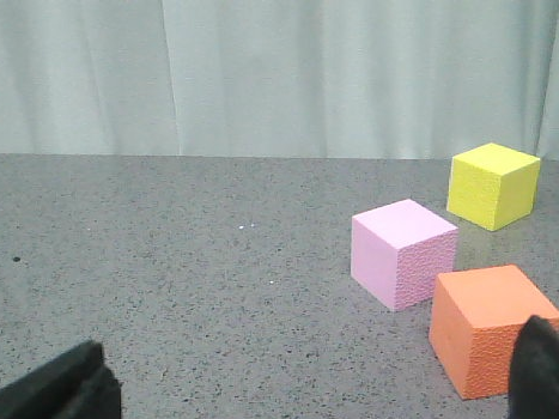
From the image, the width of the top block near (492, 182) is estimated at 86 mm.
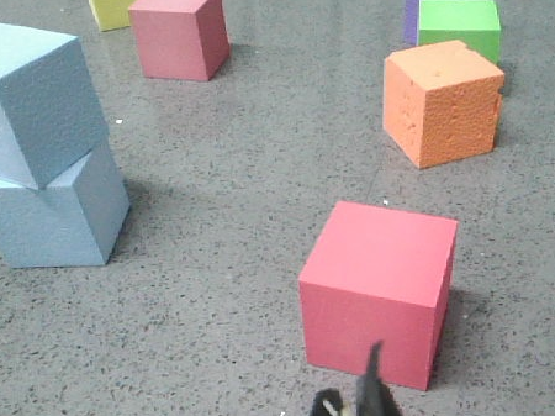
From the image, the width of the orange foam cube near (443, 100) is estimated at 85 mm.
